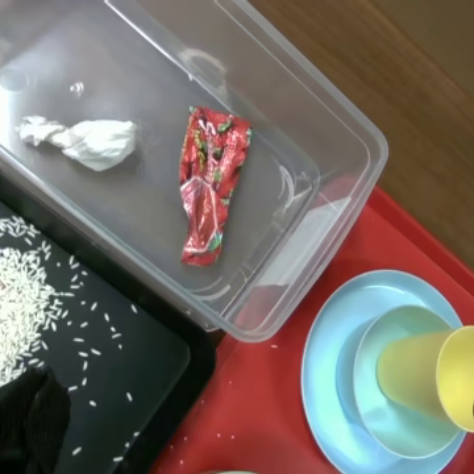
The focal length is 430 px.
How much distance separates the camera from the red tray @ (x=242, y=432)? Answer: Roughly 33.2 centimetres.
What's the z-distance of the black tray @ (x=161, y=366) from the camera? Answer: Roughly 31.9 centimetres.
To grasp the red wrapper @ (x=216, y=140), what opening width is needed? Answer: Roughly 4.3 centimetres.
